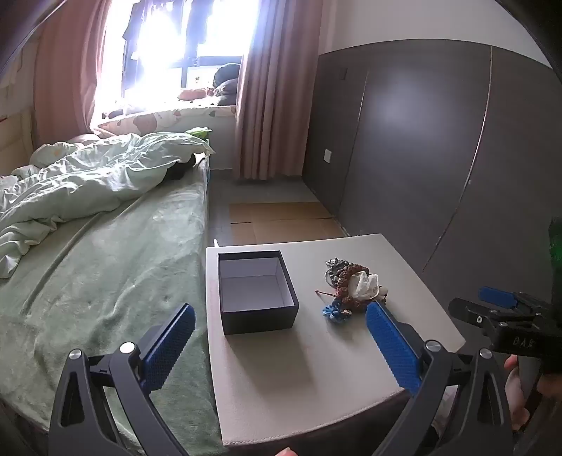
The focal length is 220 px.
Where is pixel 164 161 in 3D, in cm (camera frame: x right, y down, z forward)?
(-41.7, -28.3, 65.5)

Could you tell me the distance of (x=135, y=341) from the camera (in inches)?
9.54

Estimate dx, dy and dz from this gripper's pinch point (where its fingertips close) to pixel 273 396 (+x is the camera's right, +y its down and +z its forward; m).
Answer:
(-0.009, 0.163, 0.089)

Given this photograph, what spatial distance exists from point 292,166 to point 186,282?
163.2cm

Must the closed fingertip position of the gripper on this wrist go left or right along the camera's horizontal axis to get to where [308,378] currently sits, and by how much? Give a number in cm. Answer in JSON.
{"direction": "right", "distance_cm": 3.7}

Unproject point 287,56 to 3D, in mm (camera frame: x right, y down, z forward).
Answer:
(49, -1350, 1150)

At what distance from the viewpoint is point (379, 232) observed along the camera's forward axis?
3.360ft

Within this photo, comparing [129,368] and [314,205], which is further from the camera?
[314,205]

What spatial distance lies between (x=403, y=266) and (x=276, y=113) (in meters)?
1.467

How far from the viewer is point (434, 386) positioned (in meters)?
0.042

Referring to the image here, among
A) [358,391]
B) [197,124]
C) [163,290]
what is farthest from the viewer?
[197,124]

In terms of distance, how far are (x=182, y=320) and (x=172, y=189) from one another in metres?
0.677

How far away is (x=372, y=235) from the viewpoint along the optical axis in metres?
0.534

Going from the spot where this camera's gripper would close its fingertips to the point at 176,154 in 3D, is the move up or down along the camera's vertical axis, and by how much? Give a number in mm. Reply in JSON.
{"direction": "up", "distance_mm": 358}

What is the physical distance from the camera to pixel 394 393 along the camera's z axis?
0.713 feet

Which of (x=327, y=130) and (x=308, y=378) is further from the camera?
(x=327, y=130)

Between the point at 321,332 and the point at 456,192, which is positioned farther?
the point at 456,192

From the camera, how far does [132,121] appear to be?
1.241 m

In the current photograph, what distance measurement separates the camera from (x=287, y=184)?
186.6 cm

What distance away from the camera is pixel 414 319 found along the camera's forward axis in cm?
32.9

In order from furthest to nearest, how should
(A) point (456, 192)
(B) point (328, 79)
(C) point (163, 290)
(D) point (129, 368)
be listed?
(B) point (328, 79)
(A) point (456, 192)
(C) point (163, 290)
(D) point (129, 368)

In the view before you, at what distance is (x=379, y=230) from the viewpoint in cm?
102.3

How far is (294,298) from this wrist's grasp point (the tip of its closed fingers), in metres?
0.169

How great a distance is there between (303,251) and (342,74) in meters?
1.317

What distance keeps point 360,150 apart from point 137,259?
1.169m

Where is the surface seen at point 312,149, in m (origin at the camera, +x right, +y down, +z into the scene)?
(0.262, -0.756, 1.664)

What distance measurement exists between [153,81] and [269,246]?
267.6 centimetres
